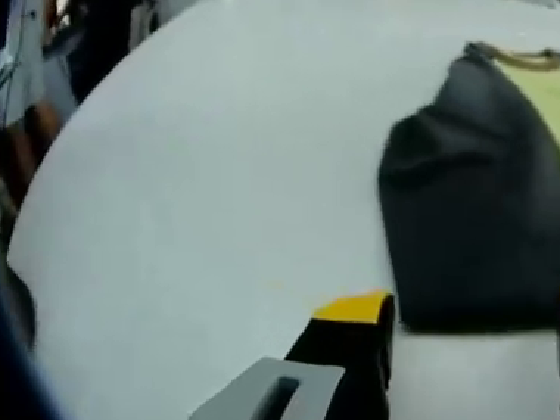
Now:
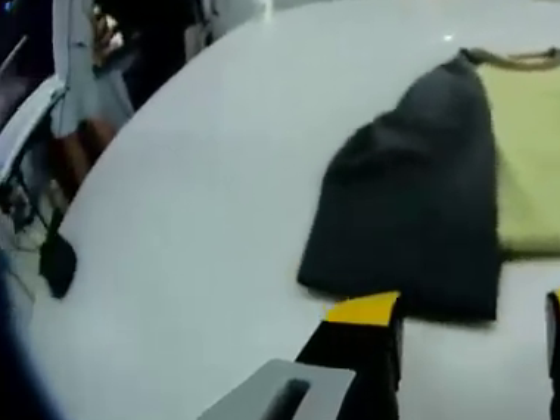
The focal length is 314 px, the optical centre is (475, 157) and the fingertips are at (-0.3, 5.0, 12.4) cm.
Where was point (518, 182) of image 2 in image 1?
out of view
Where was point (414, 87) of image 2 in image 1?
[449, 80]
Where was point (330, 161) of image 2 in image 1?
[380, 159]
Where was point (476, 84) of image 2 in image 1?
[508, 81]
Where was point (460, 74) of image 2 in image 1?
[487, 70]
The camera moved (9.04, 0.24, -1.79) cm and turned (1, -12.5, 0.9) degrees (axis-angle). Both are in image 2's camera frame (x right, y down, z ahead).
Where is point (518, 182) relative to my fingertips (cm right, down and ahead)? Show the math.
Same point in image 1: out of view, so can't triangulate
Estimated depth ≈ 20.1 cm
Right of the camera = (x - centre x) * depth / focal length = (518 - 475) * 20.1 / 314 = 2.8 cm
Down from the camera = (y - centre y) * depth / focal length = (182 - 157) * 20.1 / 314 = 1.6 cm
From the fingertips = (right, down, depth) - fingertips = (2.8, 1.6, 20.1) - (-0.3, 5.0, 12.4) = (3.1, -3.4, 7.7) cm
Between the fingers? no
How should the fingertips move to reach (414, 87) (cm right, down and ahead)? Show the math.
Same point in image 1: (449, 80)
Lens distortion: small
Corrected for the turn = (449, 80) rotated by (-1, 12.5, -0.9) degrees = (517, 85)
Disparity in x = 517 - 414 = 103 px
Pixels from centre = 517 - 475 = 42 px
Depth = (focal length * move right - pixels from centre * move ahead) / disparity = (314 * 9.04 - 42 * (-1.79)) / 103 = (2838.56 - (-75.18)) / 103 = 2913.74 / 103 = 28.3 cm
Right of the camera ≈ -5.6 cm
Down from the camera ≈ -6.5 cm
From the fingertips = (right, down, depth) - fingertips = (-5.6, -6.5, 28.3) - (-0.3, 5.0, 12.4) = (-5.3, -11.5, 15.9) cm
Between the fingers? no
